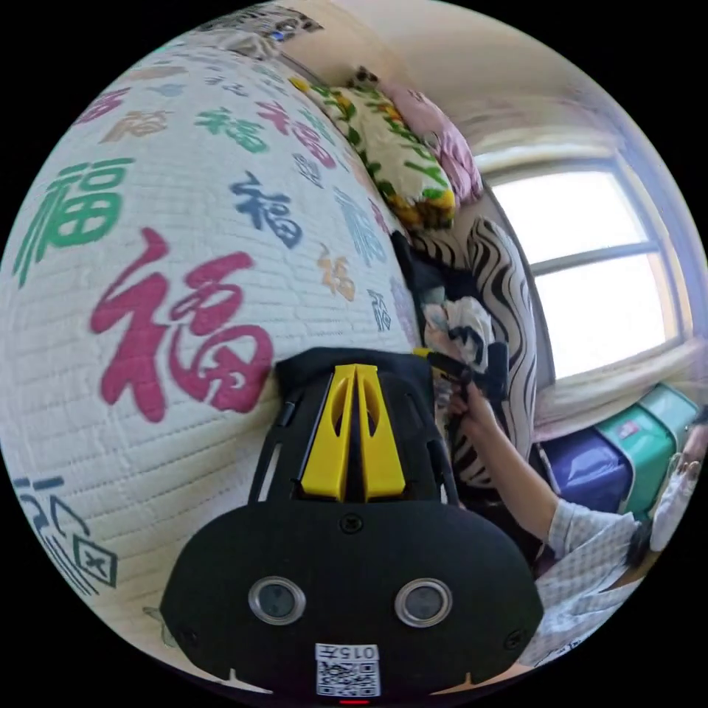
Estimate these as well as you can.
From the look of it, the spot at pixel (x=283, y=380) is 0.143m from the camera.
Along the camera's viewing axis, the spot at pixel (x=436, y=264) is 0.628m out.
Relative to the camera, the spot at pixel (x=267, y=287) sits at a depth of 0.150m.
Weighing the spot at pixel (x=374, y=342) against the spot at pixel (x=201, y=487) for camera distance, the nearer is the spot at pixel (x=201, y=487).
The estimated depth of the spot at pixel (x=333, y=344) from the camera is 0.209m.
The distance from the camera to the spot at pixel (x=535, y=292) is 0.862m.
The estimated distance from the spot at pixel (x=535, y=292) to the spot at pixel (x=283, y=380) is 1.323m.
